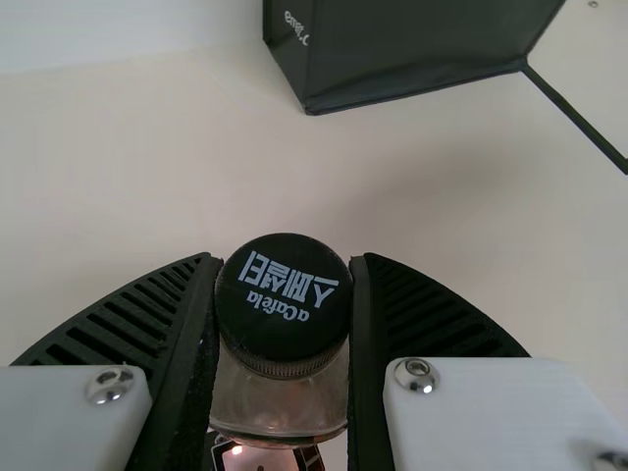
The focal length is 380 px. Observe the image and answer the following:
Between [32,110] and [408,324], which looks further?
[32,110]

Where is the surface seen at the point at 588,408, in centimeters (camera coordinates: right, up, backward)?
(4.5, -2.9, -6.2)

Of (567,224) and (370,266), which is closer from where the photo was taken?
(370,266)

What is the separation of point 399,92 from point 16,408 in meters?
0.406

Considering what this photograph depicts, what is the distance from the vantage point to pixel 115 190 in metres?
0.314

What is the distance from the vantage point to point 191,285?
10.6cm

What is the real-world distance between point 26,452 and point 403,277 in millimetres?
88

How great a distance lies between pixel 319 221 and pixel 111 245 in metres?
0.162

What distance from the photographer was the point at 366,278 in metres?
0.109

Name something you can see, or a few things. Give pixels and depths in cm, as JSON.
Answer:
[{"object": "upright bottle", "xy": [283, 315], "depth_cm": 10.3}]

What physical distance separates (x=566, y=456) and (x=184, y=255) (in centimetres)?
27.1

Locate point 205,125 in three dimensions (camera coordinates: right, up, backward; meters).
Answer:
(-0.102, 0.099, -0.361)

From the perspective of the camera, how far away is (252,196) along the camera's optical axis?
324mm

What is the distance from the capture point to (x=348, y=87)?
375mm

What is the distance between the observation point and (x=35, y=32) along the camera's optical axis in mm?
350

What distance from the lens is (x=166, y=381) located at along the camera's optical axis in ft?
0.247

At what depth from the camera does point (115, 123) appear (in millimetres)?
351

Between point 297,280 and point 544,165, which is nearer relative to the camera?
point 297,280
